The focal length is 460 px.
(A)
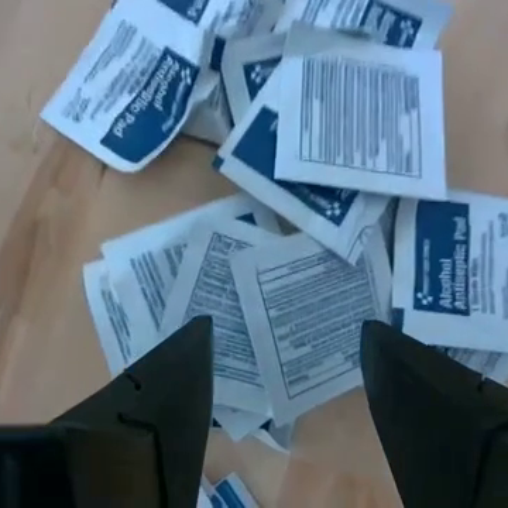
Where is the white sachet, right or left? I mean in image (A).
Right.

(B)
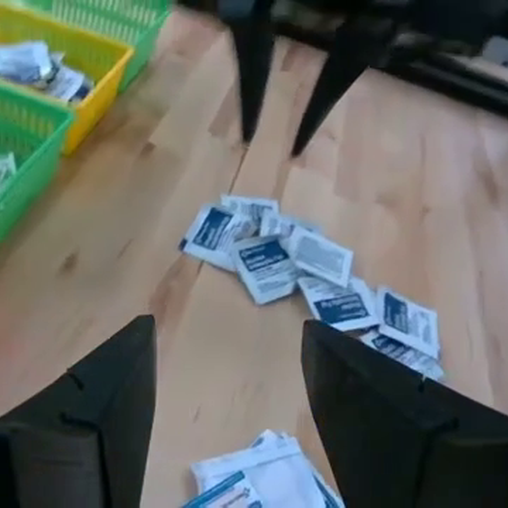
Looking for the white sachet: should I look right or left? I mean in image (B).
Right.

